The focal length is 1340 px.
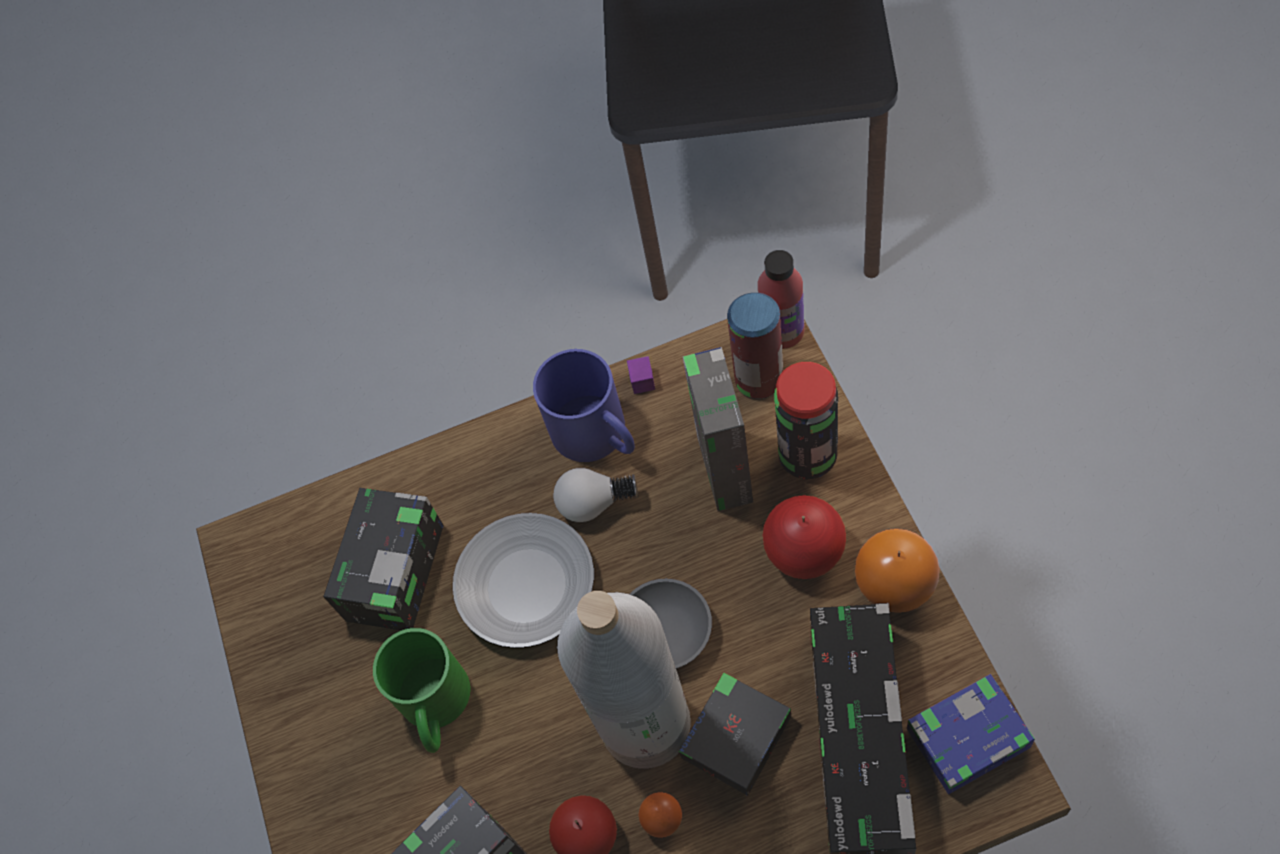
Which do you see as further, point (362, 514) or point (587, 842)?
point (362, 514)

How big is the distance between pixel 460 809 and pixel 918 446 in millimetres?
1306

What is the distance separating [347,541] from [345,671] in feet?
0.437

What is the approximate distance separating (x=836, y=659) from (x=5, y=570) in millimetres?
1687

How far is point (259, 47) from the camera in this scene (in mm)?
2859

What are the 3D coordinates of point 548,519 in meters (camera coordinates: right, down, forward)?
(-0.095, 0.096, 1.385)

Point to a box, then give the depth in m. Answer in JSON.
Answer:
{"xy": [384, 559], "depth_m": 1.333}

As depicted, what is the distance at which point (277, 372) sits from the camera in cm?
245.4

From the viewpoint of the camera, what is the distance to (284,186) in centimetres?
266.5

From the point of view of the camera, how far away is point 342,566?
1.335m

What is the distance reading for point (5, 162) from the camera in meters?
2.791

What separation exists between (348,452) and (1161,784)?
4.633 feet

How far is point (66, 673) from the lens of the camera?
2220 mm

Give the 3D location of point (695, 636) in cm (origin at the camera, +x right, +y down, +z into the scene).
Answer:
(5.5, 20.7, 132.3)

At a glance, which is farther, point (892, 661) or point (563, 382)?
point (563, 382)

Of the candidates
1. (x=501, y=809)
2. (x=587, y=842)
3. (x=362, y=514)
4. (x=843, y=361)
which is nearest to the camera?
(x=587, y=842)

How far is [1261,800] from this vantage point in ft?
6.223

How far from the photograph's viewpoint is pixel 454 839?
109.3cm

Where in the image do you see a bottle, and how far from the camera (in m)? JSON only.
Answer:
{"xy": [625, 678], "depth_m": 1.062}
